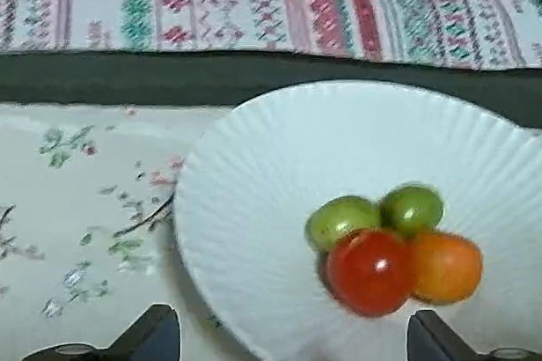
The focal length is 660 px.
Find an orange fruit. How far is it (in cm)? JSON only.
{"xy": [445, 267], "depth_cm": 28.2}
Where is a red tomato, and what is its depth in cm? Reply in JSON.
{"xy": [369, 274], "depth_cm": 26.9}
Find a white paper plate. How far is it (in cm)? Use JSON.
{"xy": [531, 186], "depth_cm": 33.8}
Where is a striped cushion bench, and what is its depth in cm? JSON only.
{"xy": [225, 1], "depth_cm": 41.5}
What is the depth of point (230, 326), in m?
0.224
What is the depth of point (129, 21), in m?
0.388
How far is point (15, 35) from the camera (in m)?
0.362
